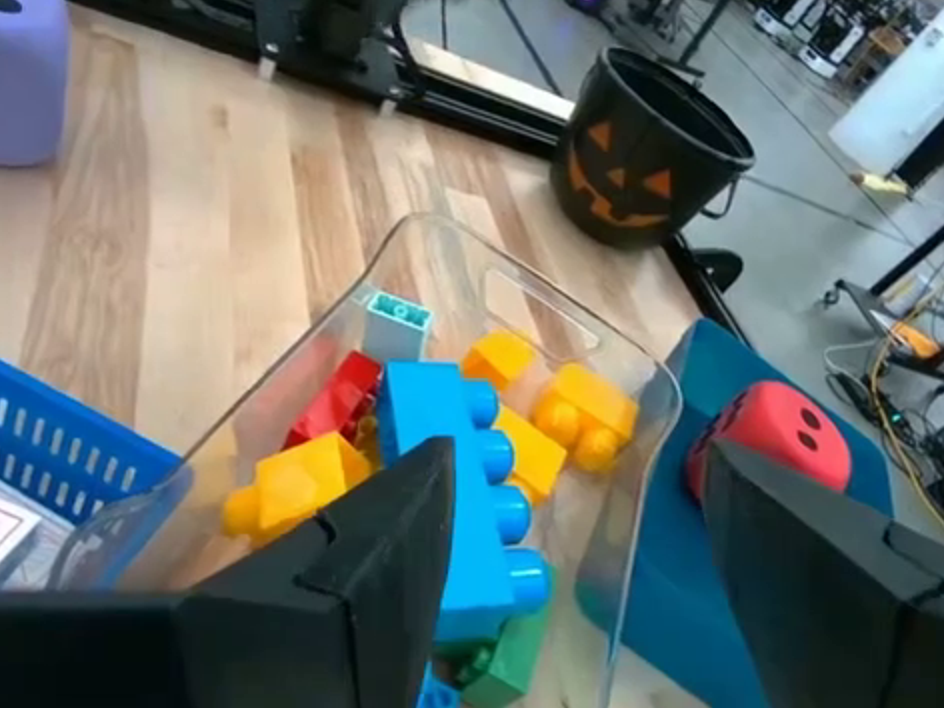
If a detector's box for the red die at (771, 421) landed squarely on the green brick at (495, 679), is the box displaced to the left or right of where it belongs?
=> Left
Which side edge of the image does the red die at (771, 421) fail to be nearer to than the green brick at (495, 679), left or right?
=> Left
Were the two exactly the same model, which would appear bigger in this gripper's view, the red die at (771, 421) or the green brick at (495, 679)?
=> The green brick
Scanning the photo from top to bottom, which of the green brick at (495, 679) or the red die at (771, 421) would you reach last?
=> The green brick
